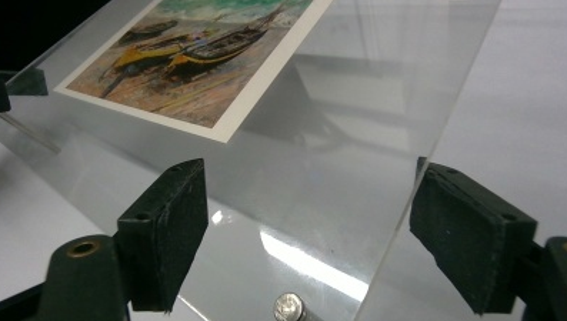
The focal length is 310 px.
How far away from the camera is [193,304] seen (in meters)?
0.159

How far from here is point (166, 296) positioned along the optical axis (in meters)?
0.067

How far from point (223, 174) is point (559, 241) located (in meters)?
0.169

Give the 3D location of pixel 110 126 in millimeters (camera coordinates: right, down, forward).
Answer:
(-162, -32, 290)

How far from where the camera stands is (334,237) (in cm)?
15.3

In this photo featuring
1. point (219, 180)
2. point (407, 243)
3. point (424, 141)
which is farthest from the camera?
point (219, 180)

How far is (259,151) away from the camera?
0.203 meters

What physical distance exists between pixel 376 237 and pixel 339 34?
0.168m

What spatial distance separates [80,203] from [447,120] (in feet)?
0.863

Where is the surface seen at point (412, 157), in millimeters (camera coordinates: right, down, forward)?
(67, -2, 162)

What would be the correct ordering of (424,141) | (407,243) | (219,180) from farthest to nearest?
(219,180), (424,141), (407,243)

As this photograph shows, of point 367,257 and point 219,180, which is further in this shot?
point 219,180

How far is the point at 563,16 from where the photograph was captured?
0.178m

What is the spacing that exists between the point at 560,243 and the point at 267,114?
17.8cm

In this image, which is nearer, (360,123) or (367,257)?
(367,257)

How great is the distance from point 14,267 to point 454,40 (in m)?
0.345

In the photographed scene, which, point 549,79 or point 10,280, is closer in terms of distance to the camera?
point 549,79

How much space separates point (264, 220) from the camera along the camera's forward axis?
0.173m

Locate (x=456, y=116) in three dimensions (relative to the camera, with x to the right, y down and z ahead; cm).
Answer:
(9.4, -2.4, 16.7)

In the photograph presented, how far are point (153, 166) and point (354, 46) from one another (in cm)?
17.5

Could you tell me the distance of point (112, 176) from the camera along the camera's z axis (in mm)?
245

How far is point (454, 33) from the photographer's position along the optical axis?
20.1cm

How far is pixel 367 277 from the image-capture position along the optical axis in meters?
0.137
